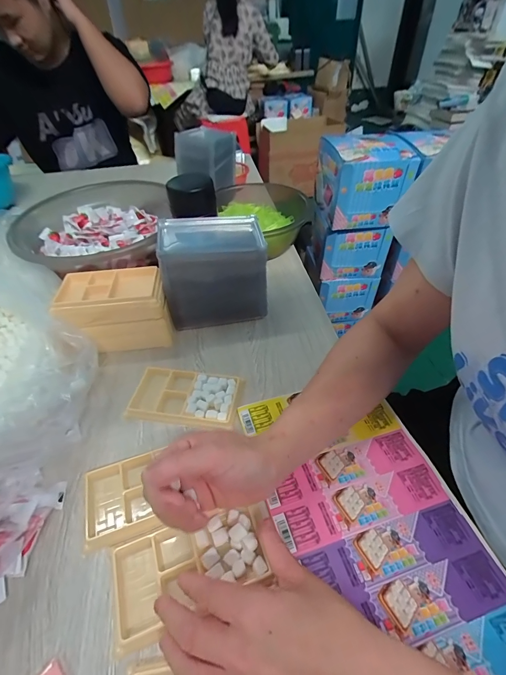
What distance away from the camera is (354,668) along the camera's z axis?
0.193 m

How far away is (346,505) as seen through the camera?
1.055ft

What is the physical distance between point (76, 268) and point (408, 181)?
2.038ft

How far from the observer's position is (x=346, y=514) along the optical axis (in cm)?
31.6

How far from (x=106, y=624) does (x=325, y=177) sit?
30.20 inches

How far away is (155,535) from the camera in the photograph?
30.9 cm

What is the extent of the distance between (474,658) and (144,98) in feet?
4.908

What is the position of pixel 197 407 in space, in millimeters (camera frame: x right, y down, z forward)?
(-66, 84, 401)

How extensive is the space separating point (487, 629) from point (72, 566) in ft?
1.129

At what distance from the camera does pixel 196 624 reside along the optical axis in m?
0.221

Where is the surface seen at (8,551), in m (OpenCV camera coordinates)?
(-0.219, 0.192, 0.299)

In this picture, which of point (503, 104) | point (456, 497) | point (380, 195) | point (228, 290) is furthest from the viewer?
point (380, 195)

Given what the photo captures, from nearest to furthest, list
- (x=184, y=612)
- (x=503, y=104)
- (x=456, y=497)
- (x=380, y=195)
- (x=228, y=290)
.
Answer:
(x=503, y=104) < (x=184, y=612) < (x=456, y=497) < (x=228, y=290) < (x=380, y=195)

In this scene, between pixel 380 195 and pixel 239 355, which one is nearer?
pixel 239 355

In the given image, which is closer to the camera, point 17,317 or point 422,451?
point 422,451

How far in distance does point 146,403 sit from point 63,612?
201 mm

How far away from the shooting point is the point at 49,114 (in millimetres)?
1124

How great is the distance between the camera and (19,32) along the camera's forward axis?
0.951 m

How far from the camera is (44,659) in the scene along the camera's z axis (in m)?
0.258

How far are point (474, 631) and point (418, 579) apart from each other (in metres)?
0.045

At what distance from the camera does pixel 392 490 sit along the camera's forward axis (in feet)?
1.079

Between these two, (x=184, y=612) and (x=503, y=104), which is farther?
(x=184, y=612)

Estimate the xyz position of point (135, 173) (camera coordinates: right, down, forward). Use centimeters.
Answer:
(-39.2, -54.6, 111.2)
